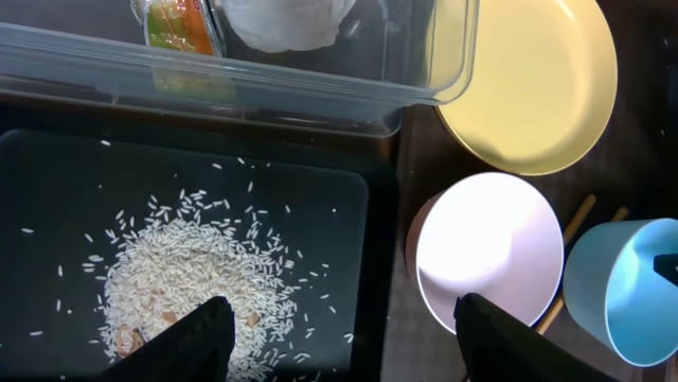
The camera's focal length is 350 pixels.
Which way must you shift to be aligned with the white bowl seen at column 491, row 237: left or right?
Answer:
Right.
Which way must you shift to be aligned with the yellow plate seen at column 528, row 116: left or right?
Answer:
Right.
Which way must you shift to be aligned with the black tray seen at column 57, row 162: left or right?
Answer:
Left.
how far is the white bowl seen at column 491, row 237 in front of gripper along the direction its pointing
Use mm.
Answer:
About 171 mm.
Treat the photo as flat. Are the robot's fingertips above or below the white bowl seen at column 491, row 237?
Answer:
Below.
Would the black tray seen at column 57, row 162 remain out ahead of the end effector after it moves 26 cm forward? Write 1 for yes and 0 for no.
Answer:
0
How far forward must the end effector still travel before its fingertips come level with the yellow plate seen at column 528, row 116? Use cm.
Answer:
About 23.1 cm.
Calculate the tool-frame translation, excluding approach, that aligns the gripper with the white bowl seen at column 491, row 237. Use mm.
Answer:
125 mm to the right / 88 mm down.
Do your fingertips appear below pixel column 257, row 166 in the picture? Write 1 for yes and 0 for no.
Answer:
1.
